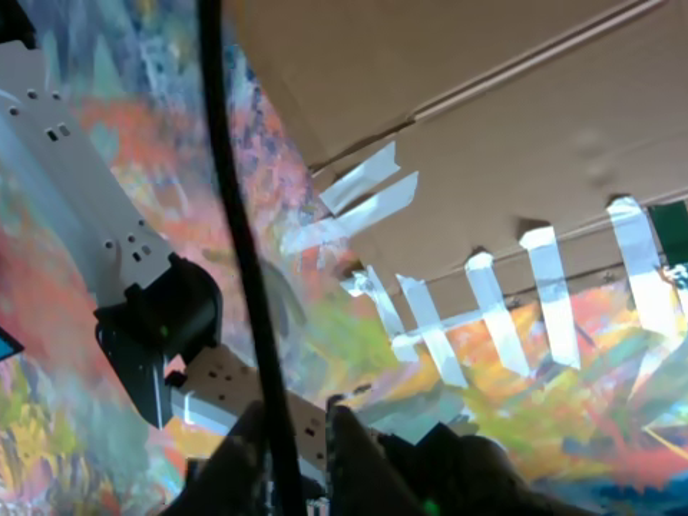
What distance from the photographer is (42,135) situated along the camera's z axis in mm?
309

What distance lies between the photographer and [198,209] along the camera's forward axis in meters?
1.019

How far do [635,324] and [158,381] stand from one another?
2.926 ft

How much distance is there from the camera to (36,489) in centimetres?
187.0

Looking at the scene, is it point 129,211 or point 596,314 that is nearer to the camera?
point 129,211

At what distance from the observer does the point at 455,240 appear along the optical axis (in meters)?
0.913

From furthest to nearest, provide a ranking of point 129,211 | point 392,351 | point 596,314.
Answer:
point 392,351
point 596,314
point 129,211

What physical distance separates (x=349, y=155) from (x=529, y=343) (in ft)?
1.760

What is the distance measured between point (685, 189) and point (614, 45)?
0.860 feet

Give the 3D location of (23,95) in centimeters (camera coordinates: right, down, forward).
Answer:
(-22.2, -11.3, 30.3)

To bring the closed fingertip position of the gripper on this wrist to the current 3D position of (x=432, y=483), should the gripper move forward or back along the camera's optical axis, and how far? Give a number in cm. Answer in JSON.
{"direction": "forward", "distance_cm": 24.5}

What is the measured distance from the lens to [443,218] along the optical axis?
896 millimetres

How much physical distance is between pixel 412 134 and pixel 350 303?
401 mm

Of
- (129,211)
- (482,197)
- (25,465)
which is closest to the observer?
(129,211)

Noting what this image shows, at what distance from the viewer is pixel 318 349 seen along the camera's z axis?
3.743ft

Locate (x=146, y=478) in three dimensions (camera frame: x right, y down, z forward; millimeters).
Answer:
(-717, 800, 1625)

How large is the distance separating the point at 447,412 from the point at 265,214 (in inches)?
25.25

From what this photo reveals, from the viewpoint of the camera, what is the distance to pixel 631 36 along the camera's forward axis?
2.278 ft

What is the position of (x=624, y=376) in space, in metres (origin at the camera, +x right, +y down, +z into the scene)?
(0.561, 0.238, 0.981)

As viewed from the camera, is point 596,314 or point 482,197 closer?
point 482,197

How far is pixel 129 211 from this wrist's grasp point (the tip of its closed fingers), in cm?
30.5

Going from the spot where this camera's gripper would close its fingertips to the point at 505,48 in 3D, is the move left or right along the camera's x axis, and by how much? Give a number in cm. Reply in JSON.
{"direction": "right", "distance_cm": 25.5}

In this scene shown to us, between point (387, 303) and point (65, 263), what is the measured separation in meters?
0.866

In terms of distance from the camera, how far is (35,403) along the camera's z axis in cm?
155.5

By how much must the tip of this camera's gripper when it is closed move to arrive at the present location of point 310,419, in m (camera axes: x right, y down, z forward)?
(-0.019, 0.099, 0.288)

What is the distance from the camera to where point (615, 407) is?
1023 millimetres

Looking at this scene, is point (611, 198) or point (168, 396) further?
point (611, 198)
